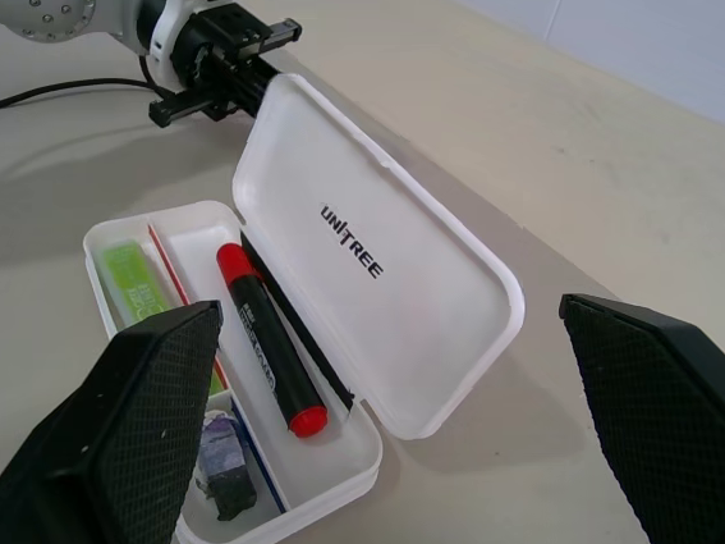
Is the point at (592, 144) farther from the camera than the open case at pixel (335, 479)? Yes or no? yes
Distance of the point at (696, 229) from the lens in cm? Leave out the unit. 43
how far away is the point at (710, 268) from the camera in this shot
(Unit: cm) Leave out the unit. 39
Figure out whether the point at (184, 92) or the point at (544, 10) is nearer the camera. point at (184, 92)
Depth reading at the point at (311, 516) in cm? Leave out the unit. 20
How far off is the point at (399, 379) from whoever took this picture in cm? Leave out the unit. 21
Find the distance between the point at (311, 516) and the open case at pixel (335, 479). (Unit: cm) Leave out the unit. 2
